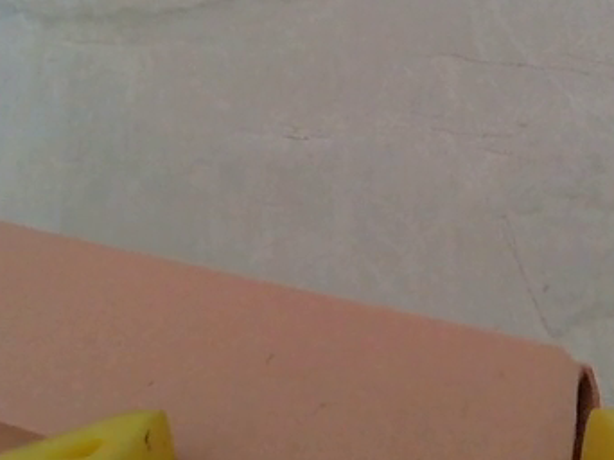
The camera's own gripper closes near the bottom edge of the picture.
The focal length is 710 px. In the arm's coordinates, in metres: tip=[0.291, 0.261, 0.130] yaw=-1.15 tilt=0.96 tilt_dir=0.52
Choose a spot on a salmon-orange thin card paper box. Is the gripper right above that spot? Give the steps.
Salmon-orange thin card paper box: pixel (377, 453)
Where the gripper would land: (381, 451)
Error right in the picture ≈ -0.001 m
Error up in the picture ≈ 0.000 m
Picture right, in the arm's axes = (cos(yaw), sin(yaw)) = (cos(-1.15), sin(-1.15)) = (0.408, -0.913)
Picture up, in the arm's axes = (-sin(yaw), cos(yaw)) = (0.913, 0.408)
Move = error right × picture right + error up × picture up = -0.001 × (0.408, -0.913) + 0.000 × (0.913, 0.408) = (0.000, 0.001) m
Goal = tip + move = (0.291, 0.261) + (0.000, 0.001) = (0.291, 0.262) m
Distance to move = √(0.000² + 0.001²) = 0.001 m
Lined up (within 0.02 m)? 0.001 < 0.02, so yes
